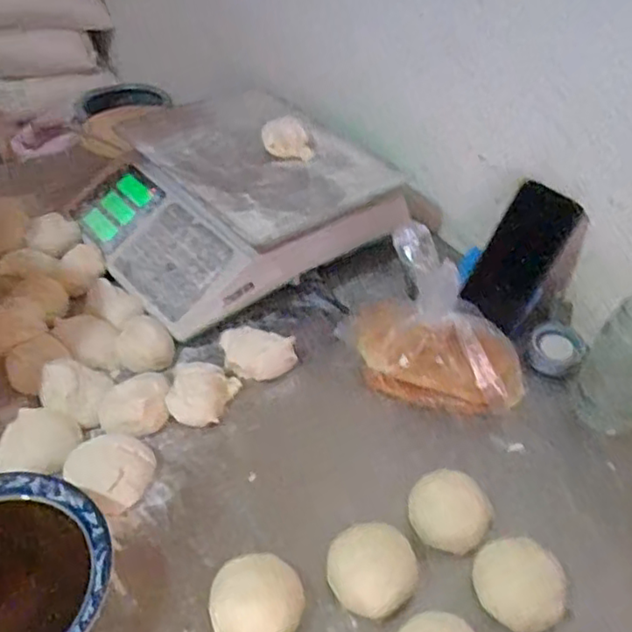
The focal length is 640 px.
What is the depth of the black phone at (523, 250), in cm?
70.8
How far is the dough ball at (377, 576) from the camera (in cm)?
48.6
